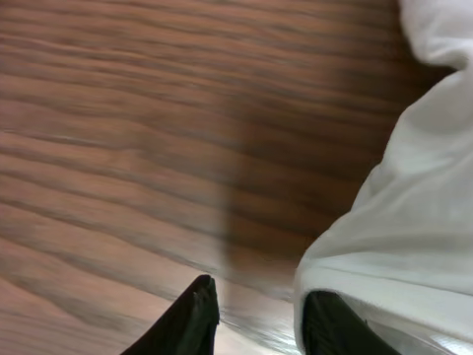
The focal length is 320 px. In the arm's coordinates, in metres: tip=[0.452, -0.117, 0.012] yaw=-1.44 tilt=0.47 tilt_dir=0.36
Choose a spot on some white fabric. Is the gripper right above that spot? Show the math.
White fabric: at (443, 257)
Where the gripper would land: (262, 271)
Offset right in the image ≈ 0.061 m
Offset up in the image ≈ 0.007 m
Image right, in the arm's axes = (cos(yaw), sin(yaw)) = (cos(-1.44), sin(-1.44)) = (0.130, -0.991)
Image up, in the arm's axes = (-sin(yaw), cos(yaw)) = (0.991, 0.130)
Move = offset right · image right + offset up · image up = 0.061 · (0.130, -0.991) + 0.007 · (0.991, 0.130) = (0.015, -0.060) m
Target = tip + move = (0.452, -0.117) + (0.015, -0.060) = (0.467, -0.177) m
Distance to move = √(0.015² + (-0.060)²) = 0.062 m
Lined up (within 0.02 m)? 0.062 ≥ 0.02, so no
